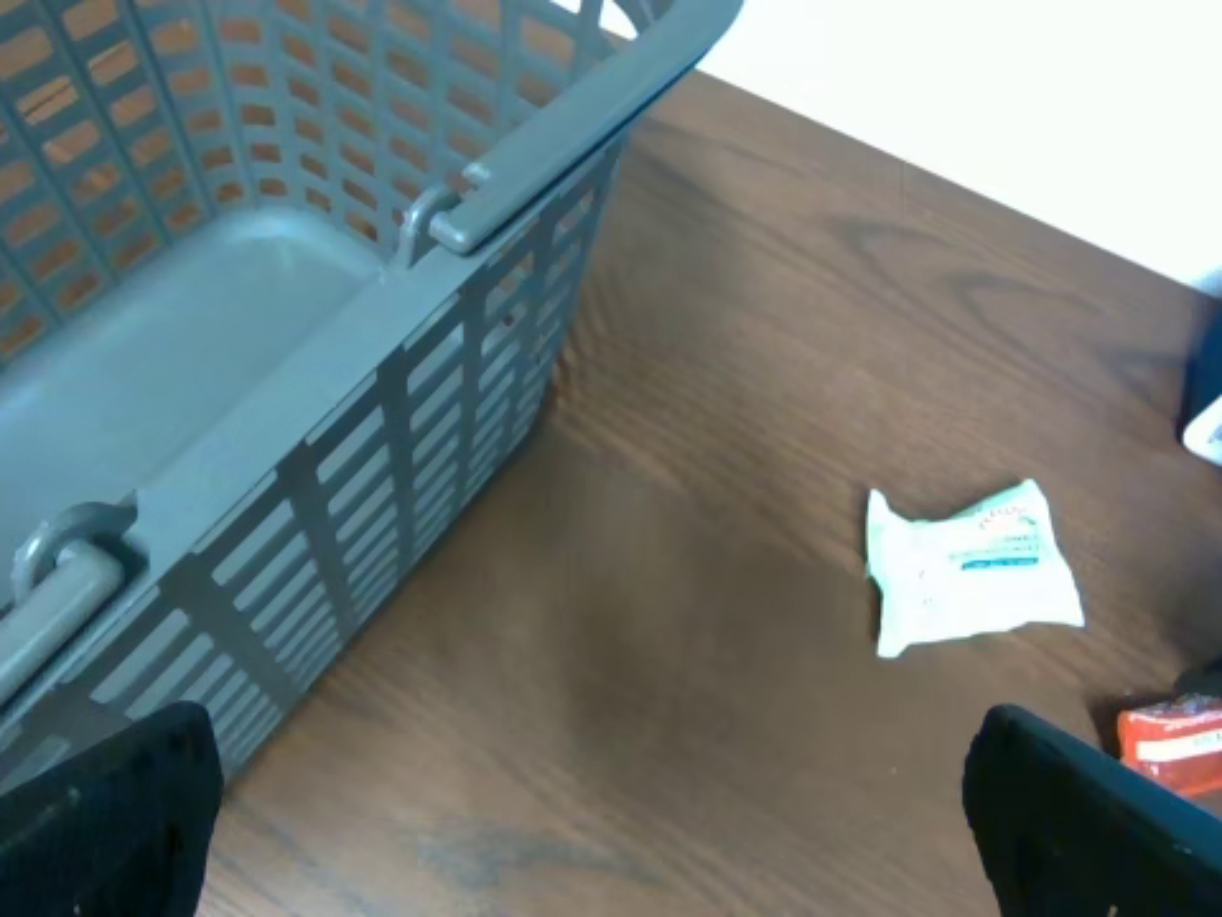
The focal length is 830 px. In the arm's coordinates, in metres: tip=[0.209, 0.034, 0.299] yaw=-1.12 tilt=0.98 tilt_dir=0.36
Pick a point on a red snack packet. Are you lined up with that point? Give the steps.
Red snack packet: at (1195, 739)
Spot straight below the gripper: (494, 879)
Error right in the image ≈ 0.334 m
Error up in the image ≈ 0.062 m
Image right, in the arm's axes = (cos(yaw), sin(yaw)) = (cos(-1.12), sin(-1.12)) = (0.436, -0.900)
Image up, in the arm's axes = (-sin(yaw), cos(yaw)) = (0.900, 0.436)
Move = error right × image right + error up × image up = 0.334 × (0.436, -0.900) + 0.062 × (0.900, 0.436) = (0.201, -0.274) m
Goal = tip + move = (0.209, 0.034) + (0.201, -0.274) = (0.410, -0.240) m
Distance to move = √(0.201² + (-0.274)²) = 0.340 m
Lined up (within 0.02 m)? 0.340 ≥ 0.02, so no
